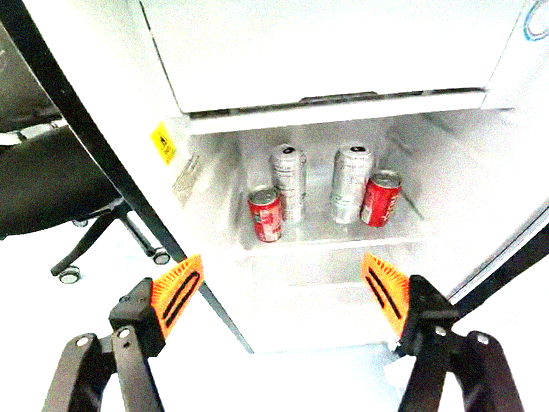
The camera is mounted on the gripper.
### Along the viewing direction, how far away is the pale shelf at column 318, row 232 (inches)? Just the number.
16.9

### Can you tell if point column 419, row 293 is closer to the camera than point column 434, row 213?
yes

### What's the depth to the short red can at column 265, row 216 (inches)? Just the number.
14.3

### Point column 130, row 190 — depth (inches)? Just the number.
7.2

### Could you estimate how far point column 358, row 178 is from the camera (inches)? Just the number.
13.8

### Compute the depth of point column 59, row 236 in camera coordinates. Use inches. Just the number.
40.1

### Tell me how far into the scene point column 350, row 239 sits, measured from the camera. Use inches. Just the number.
16.1

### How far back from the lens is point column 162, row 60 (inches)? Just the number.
7.2

